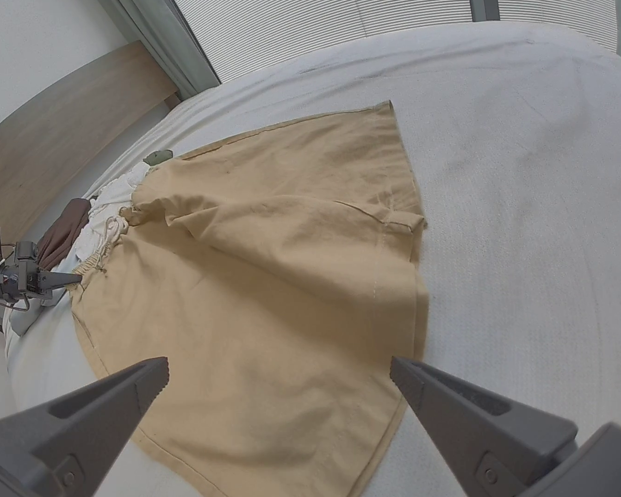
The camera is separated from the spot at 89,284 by 292mm.
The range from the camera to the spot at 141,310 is 219mm.
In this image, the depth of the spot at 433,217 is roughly 168mm.
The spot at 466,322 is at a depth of 120mm.
